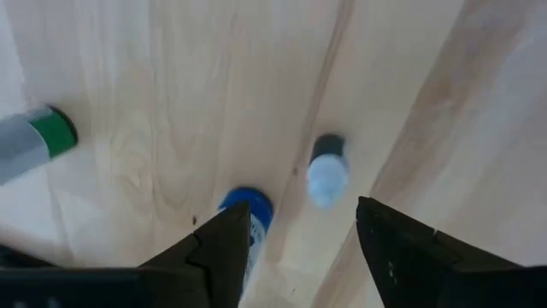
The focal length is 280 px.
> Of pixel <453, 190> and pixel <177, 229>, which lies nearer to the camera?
pixel <453, 190>
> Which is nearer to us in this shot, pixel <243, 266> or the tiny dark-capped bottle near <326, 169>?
pixel <243, 266>
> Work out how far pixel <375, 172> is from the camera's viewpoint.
roughly 16 centimetres
